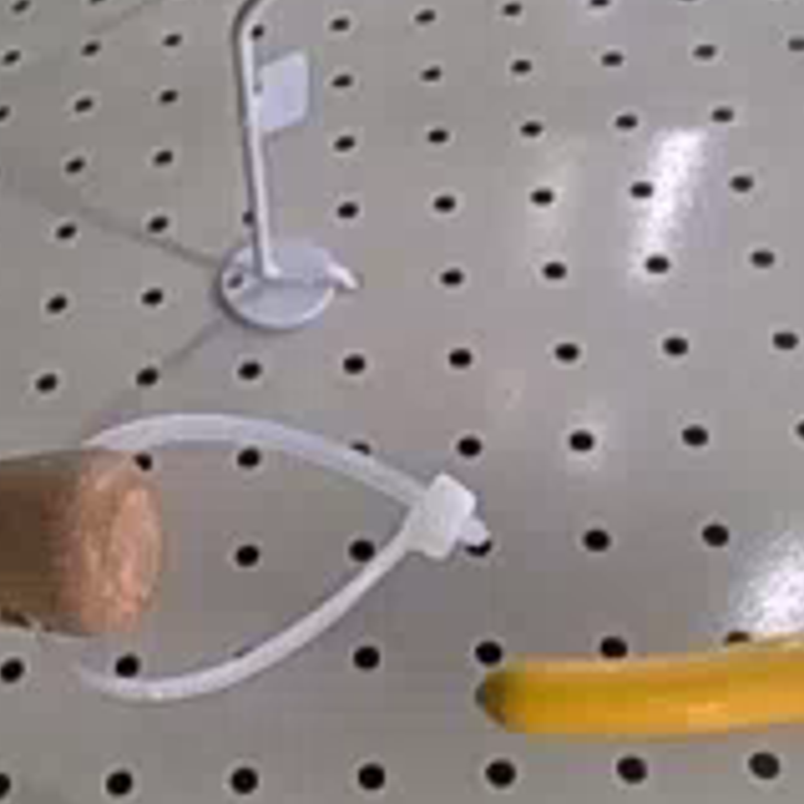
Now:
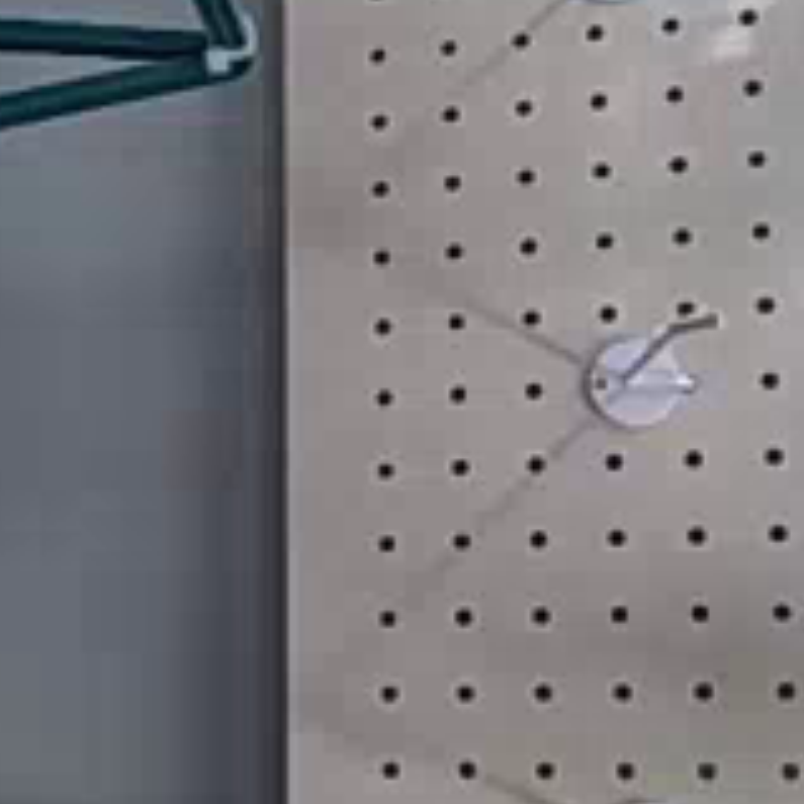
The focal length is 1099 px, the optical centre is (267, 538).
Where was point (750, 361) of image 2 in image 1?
[428, 258]
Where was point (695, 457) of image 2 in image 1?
[356, 362]
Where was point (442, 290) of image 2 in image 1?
[55, 202]
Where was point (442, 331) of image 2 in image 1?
[48, 241]
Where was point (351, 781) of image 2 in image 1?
out of view
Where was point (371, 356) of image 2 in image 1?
out of view
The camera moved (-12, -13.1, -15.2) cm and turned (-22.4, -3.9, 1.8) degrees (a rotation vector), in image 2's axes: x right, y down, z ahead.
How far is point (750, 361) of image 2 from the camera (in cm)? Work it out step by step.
Match in image 1: (428, 258)
Lens distortion: small
With the camera's turn undone = (428, 258) rotated by (22.4, 3.9, -1.8) degrees = (530, -298)
Disparity in y = -298 − 361 = -659 px
Pixels from centre = -298 − 538 = -836 px
Depth = (focal length × move down − pixels from centre × move ahead) / disparity = (1099 × (-13.1) − (-836) × (-15.2)) / (-659) = (-14396.9 − 12707.2) / (-659) = -27104.1 / (-659) = 41.1 cm
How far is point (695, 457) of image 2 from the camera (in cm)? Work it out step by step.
Match in image 1: (356, 362)
Lens distortion: small
With the camera's turn undone = (356, 362) rotated by (22.4, 3.9, -1.8) degrees = (439, -144)
Disparity in y = -144 − 457 = -601 px
Pixels from centre = -144 − 538 = -682 px
Depth = (focal length × move down − pixels from centre × move ahead) / disparity = (1099 × (-13.1) − (-682) × (-15.2)) / (-601) = (-14396.9 − 10366.4) / (-601) = -24763.3 / (-601) = 41.2 cm
